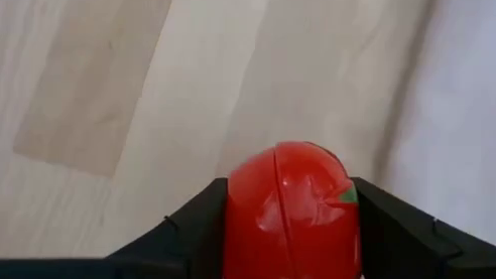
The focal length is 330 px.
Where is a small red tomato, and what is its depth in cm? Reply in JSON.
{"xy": [291, 243], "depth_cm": 8.1}
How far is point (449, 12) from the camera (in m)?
0.175
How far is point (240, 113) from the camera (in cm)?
16.8
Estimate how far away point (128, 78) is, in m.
0.160
